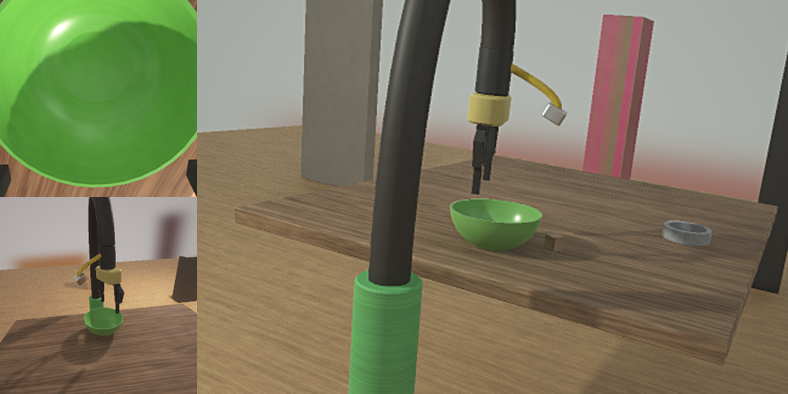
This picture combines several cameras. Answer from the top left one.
1. Is the bowl at x=95, y=85 higher or lower than the gripper's aim point in the wrist camera, and by what distance? Tell me briefly.
The bowl at x=95, y=85 is 1.7 centimetres up.
2. How much more forward travel do the fingers need to be level with the bowl at x=95, y=85? Tell me briefly.
It's 9.7 centimetres.
